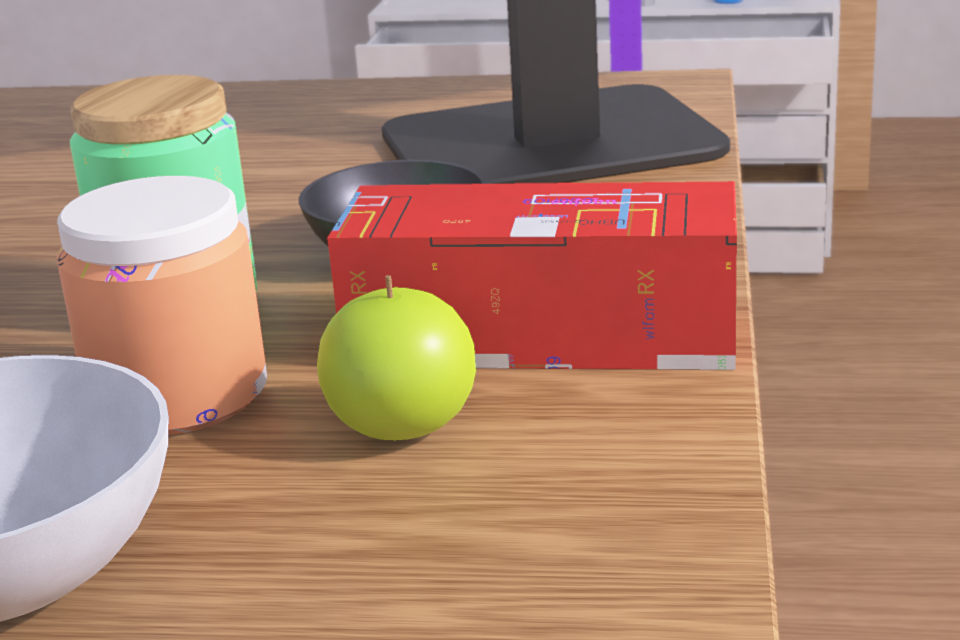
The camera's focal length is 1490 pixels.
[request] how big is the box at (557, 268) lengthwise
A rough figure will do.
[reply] The true length of the box at (557, 268), not its pixel size, is 0.20 m.
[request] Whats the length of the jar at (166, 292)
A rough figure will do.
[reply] The maximum extent of the jar at (166, 292) is roughly 0.13 m.
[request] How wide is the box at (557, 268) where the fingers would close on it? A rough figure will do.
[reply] The true width of the box at (557, 268) is 0.10 m.
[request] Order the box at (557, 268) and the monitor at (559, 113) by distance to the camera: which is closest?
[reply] Of the box at (557, 268) and the monitor at (559, 113), the camera is closer to the box.
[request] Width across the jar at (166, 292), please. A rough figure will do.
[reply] The real-world width of the jar at (166, 292) is close to 0.09 m.
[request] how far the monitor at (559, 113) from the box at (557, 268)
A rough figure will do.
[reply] Straight-line distance, the monitor at (559, 113) to the box at (557, 268): 0.33 m.
